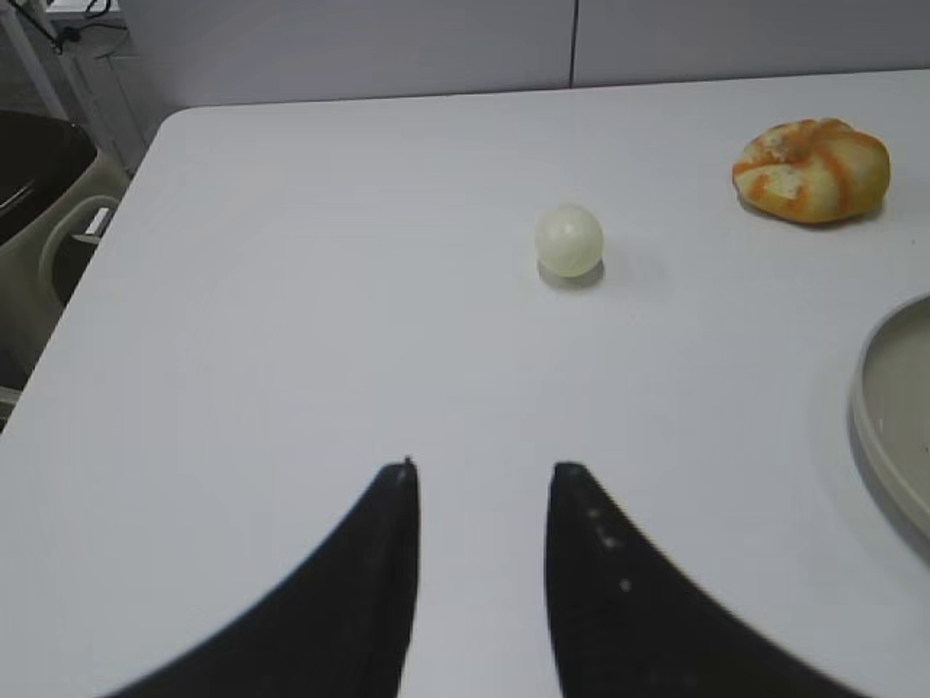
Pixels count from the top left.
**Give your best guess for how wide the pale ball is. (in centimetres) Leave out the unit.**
4.2

